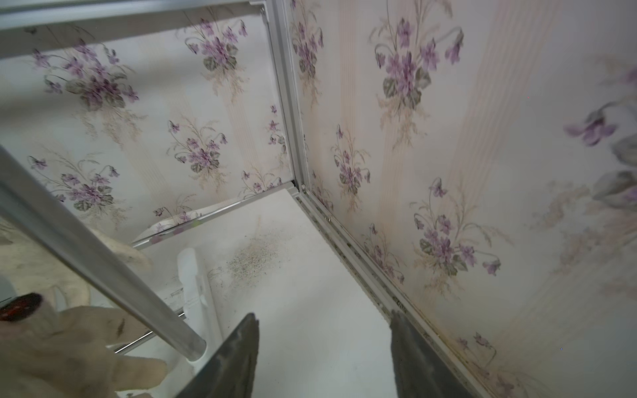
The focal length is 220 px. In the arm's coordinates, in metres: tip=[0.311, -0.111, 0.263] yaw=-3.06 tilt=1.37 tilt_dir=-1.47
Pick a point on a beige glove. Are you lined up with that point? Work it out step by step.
Beige glove: at (56, 357)
Going straight down, the gripper lands: below the image
Offset right in the image ≈ -0.202 m
Offset up in the image ≈ 0.018 m
Image right, in the arm's axes = (cos(yaw), sin(yaw)) = (cos(-3.06), sin(-3.06)) = (-0.997, -0.082)
Image up, in the arm's axes = (-sin(yaw), cos(yaw)) = (0.082, -0.997)
Move = offset right × image right + offset up × image up = -0.202 × (-0.997, -0.082) + 0.018 × (0.082, -0.997) = (0.203, -0.001) m
Target = tip + move = (0.311, -0.111) + (0.203, -0.001) = (0.514, -0.112) m
Distance to move = √(0.203² + (-0.001)²) = 0.203 m
Lined up (within 0.02 m)? 0.203 ≥ 0.02, so no
